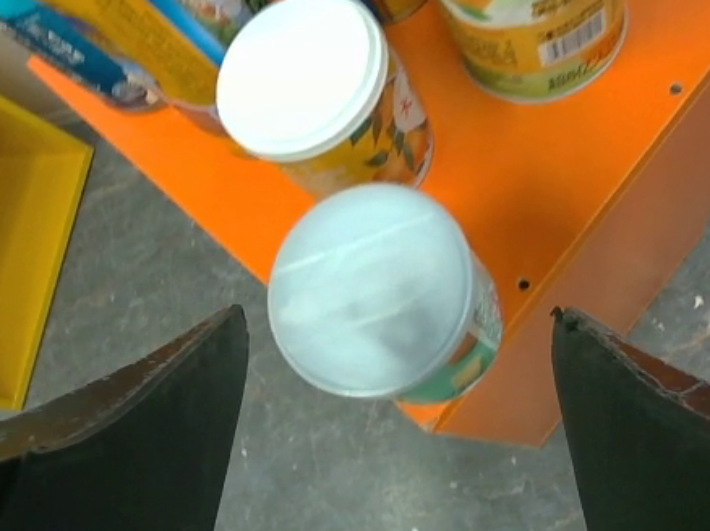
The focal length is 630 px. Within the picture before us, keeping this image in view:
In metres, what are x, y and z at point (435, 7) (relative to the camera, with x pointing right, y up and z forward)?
(0.039, 0.124, 0.300)

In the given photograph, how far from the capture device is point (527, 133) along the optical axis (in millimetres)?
263

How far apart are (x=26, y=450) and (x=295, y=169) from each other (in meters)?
0.172

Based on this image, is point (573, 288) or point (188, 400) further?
point (573, 288)

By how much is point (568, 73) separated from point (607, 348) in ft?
0.557

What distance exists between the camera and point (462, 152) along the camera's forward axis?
273mm

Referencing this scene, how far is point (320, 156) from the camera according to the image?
224 mm

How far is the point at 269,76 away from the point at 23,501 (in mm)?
187

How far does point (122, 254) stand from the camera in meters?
0.801

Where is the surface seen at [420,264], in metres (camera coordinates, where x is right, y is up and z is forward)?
(0.020, 0.000, 0.189)

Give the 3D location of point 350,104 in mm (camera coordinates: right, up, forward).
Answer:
(-1, 54, 214)

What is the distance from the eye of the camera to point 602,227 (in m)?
0.254

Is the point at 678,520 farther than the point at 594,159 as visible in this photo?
No

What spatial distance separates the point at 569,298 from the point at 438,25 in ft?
0.470

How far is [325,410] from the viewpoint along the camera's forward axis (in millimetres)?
638

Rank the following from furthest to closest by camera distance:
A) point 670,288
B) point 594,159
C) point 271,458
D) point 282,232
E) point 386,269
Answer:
point 271,458
point 670,288
point 282,232
point 594,159
point 386,269

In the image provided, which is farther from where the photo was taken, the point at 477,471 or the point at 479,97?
the point at 477,471

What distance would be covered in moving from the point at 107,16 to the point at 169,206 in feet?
1.958

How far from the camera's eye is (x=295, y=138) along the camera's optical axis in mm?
219

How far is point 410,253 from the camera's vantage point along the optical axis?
191 mm

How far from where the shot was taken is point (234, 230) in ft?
1.016

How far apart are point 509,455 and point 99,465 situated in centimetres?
52.5

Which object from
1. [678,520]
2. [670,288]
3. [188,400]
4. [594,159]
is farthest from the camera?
[670,288]
